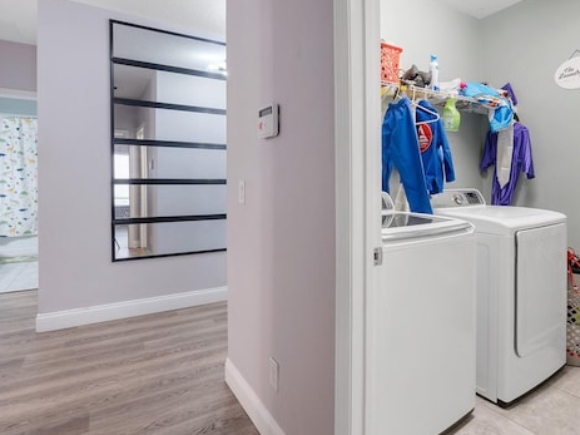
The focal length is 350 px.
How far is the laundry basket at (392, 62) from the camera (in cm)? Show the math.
Opposite edges: (391, 43), (391, 82)
True span ~ 22.9 cm
Span in pixels = 82 - 43 = 39 px
Distance from the camera = focal length * true span / span in pixels = 350 * 22.9 / 39 = 205.5 cm
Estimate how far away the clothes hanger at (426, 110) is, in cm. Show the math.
Opposite edges: (427, 100), (427, 124)
True span ~ 15.0 cm
Span in pixels = 124 - 100 = 24 px
Distance from the camera = focal length * true span / span in pixels = 350 * 15.0 / 24 = 218.8 cm
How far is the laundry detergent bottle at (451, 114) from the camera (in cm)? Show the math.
Opposite edges: (447, 99), (455, 132)
True span ~ 23.7 cm
Span in pixels = sqrt((455 - 447)**2 + (132 - 99)**2) = 34 px
Distance from the camera = focal length * true span / span in pixels = 350 * 23.7 / 34 = 244.0 cm
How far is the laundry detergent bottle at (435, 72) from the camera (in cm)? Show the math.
Opposite edges: (434, 54), (434, 91)
True span ~ 24.5 cm
Span in pixels = 91 - 54 = 37 px
Distance from the camera = focal length * true span / span in pixels = 350 * 24.5 / 37 = 231.8 cm
